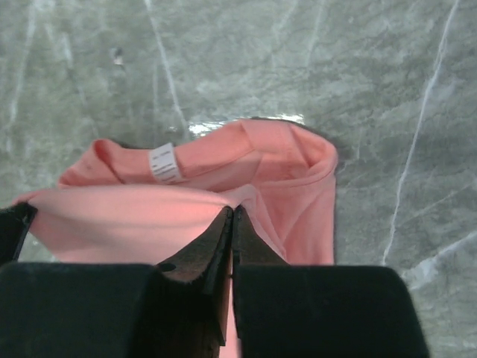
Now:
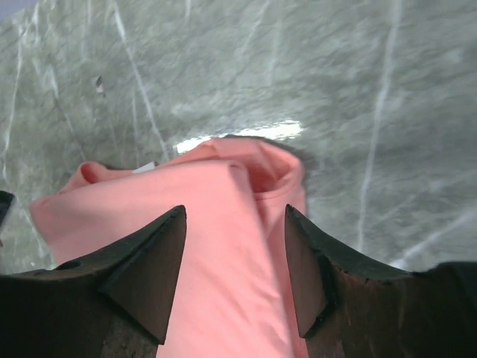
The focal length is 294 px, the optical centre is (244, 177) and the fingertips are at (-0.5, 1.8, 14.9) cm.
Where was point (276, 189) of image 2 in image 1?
[306, 178]
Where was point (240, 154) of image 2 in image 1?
[271, 137]
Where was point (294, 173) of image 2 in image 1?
[326, 161]
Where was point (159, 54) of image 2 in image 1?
[186, 26]
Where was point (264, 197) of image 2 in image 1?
[292, 184]
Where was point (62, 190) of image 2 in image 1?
[71, 170]
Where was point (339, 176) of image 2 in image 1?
[375, 167]
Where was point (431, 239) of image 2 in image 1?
[470, 237]
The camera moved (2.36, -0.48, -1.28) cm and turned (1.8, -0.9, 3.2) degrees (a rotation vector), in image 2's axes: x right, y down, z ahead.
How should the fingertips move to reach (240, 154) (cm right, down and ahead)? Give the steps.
Match in image 1: (271, 137)
Lens distortion: small
With the camera's turn undone = (271, 137) rotated by (-1.8, 0.9, -3.2) degrees = (274, 145)
Parallax in x = 274 − 240 = 34 px
Pixels from centre = 274 − 244 = 30 px
Depth = (focal length × move right − pixels from centre × move ahead) ÷ parallax = (294 × 2.36 − 30 × (-1.28)) ÷ 34 = (693.84 − (-38.4)) ÷ 34 = 732.24 ÷ 34 = 21.5 cm
Right of the camera = (x − centre x) × depth ÷ focal length = (240 − 244) × 21.5 ÷ 294 = -0.3 cm
Down from the camera = (y − centre y) × depth ÷ focal length = (154 − 177) × 21.5 ÷ 294 = -1.7 cm
Offset = (right, down, depth) − fingertips = (-0.3, -1.7, 21.5) − (-0.5, 1.8, 14.9) = (0.2, -3.5, 6.6) cm
Between the fingers? no
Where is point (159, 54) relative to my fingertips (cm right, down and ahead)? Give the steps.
Match in image 1: (186, 26)
Lens distortion: small
With the camera's turn undone = (186, 26) rotated by (-1.8, 0.9, -3.2) degrees = (184, 41)
Parallax in x = 184 − 159 = 25 px
Pixels from centre = 184 − 244 = -60 px
Depth = (focal length × move right − pixels from centre × move ahead) ÷ parallax = (294 × 2.36 − (-60) × (-1.28)) ÷ 25 = (693.84 − 76.8) ÷ 25 = 617.04 ÷ 25 = 24.7 cm
Right of the camera = (x − centre x) × depth ÷ focal length = (159 − 244) × 24.7 ÷ 294 = -7.1 cm
Down from the camera = (y − centre y) × depth ÷ focal length = (54 − 177) × 24.7 ÷ 294 = -10.3 cm
Offset = (right, down, depth) − fingertips = (-7.1, -10.3, 24.7) − (-0.5, 1.8, 14.9) = (-6.6, -12.1, 9.8) cm
Between the fingers? no
